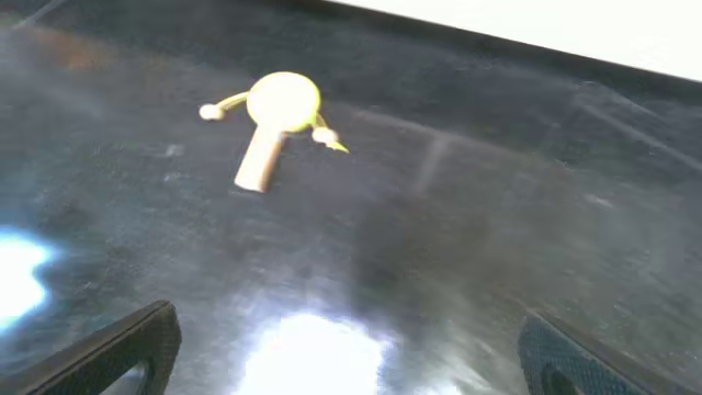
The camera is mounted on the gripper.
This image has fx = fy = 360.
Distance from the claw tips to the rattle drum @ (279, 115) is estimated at 206 millimetres.
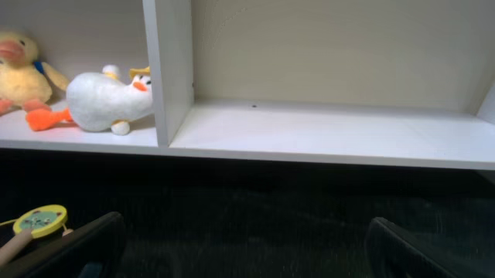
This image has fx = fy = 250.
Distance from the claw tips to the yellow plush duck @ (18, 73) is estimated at 433 millimetres.
